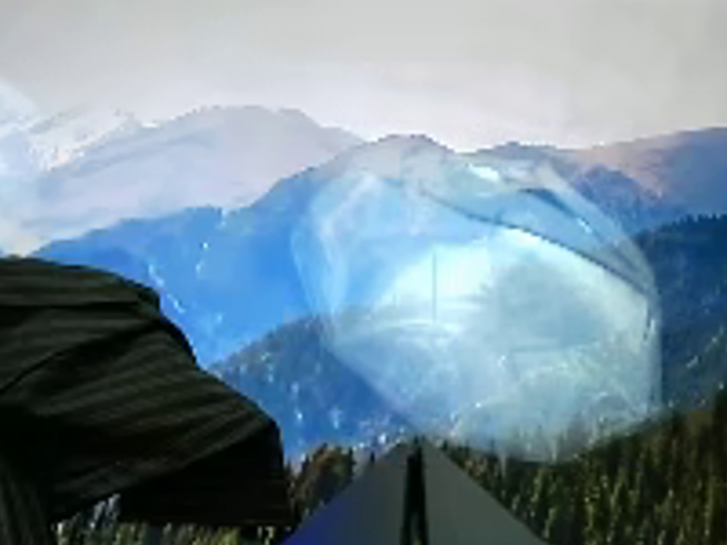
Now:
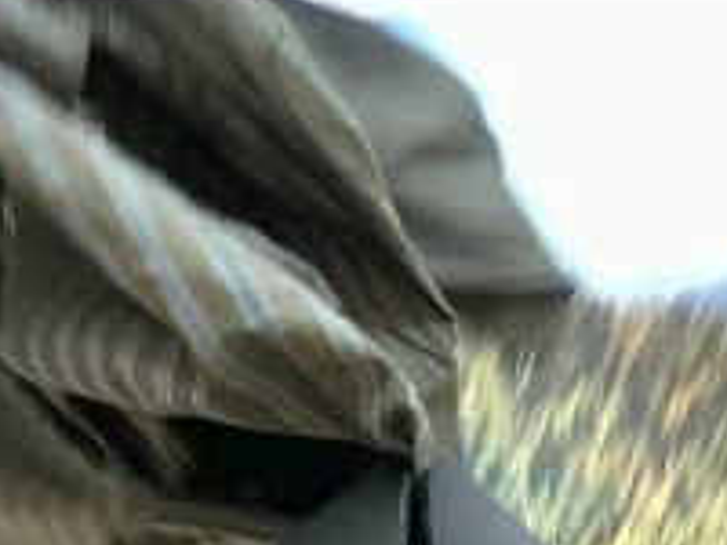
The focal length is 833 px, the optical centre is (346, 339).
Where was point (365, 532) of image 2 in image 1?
on the gripper
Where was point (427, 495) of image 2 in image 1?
on the gripper
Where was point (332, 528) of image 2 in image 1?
on the gripper
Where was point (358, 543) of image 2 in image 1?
on the gripper
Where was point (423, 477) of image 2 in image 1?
on the gripper
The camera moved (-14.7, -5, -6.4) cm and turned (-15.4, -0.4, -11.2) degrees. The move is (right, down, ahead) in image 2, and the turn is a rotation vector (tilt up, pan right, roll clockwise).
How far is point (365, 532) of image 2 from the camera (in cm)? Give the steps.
Same point in image 1: it moves with the camera, so can't triangulate
Depth by eye: about 12.0 cm
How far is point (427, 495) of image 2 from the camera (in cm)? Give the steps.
Same point in image 1: it moves with the camera, so can't triangulate
Depth by eye: about 13.9 cm
